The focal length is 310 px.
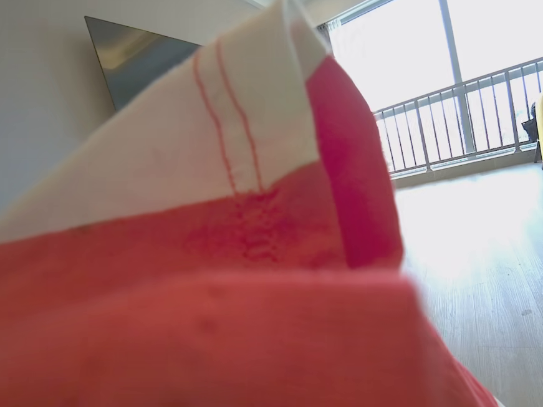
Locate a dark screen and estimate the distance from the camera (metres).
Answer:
(137, 60), 1.784 metres

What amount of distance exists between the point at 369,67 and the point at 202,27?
2000mm

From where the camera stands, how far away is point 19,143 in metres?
1.350

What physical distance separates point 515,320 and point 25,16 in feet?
7.630

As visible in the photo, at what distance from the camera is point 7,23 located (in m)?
1.376

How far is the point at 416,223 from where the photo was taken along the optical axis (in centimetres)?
208.3

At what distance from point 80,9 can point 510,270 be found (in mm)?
2408

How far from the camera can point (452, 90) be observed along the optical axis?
3.121 metres

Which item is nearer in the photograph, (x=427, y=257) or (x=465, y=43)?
(x=427, y=257)

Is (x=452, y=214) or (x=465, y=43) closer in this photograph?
(x=452, y=214)

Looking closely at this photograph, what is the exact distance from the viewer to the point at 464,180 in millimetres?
2894

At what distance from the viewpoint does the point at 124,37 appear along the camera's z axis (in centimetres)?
174.4

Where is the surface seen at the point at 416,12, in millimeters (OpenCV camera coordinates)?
(1511, -1993, 3097)

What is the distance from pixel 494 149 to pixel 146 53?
3.307 m

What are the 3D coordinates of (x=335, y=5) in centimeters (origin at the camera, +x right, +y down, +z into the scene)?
(68.9, -214.2, 328.2)

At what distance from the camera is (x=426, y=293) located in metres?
1.208

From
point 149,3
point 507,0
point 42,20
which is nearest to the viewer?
point 42,20

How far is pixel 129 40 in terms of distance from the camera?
176.6 cm
